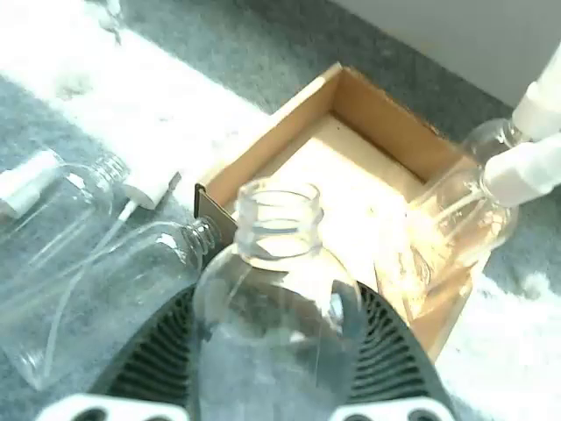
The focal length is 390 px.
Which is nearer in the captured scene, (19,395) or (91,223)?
(19,395)

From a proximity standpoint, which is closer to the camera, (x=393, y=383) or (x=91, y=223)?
(x=393, y=383)

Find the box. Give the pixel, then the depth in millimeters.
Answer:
[301, 117], 278 millimeters

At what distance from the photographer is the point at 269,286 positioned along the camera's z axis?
0.099 m

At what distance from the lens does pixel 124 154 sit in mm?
262

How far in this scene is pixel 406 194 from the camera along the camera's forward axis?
0.981 feet

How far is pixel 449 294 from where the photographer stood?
23.2cm

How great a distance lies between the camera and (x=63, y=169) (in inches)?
9.70

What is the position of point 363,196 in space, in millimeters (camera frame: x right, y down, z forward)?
(54, -10, 289)

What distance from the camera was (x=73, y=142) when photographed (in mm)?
257

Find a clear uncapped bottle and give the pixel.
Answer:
(276, 289)

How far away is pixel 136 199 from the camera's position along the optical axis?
24.4 centimetres

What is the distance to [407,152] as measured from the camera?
299 millimetres

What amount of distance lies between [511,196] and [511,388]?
0.485 ft

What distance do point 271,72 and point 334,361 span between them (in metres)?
0.280

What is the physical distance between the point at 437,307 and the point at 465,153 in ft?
0.300

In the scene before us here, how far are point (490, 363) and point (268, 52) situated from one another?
289 millimetres

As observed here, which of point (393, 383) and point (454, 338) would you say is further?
point (454, 338)

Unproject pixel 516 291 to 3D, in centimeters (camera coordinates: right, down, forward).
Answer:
(16.1, 5.7, 28.2)
